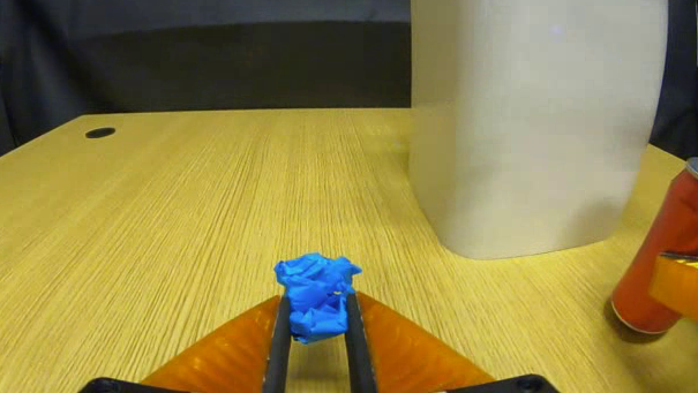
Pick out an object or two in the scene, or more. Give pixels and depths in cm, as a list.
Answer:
- wooden table [107,236]: 24.4 cm

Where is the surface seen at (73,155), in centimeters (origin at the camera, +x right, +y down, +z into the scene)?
(-36.6, -5.1, 38.9)

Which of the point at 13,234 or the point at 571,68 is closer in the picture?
the point at 571,68

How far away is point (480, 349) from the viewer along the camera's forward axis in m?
0.17

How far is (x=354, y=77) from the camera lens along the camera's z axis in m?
0.60

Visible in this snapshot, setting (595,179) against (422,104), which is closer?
(595,179)

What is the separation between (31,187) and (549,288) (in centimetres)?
49.7

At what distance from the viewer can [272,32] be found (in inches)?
21.77

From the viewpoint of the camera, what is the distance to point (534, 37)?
172 millimetres

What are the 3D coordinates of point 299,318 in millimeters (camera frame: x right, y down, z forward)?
(-19, 55, 138)

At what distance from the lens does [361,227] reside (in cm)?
28.5

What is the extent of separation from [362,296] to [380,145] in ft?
1.08

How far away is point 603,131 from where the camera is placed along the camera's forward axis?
0.20 m

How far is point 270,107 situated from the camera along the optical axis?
2.028 feet

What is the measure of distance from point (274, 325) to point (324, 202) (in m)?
0.20

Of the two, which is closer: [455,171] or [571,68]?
[571,68]

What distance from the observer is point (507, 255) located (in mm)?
249

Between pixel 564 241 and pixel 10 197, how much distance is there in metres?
0.52
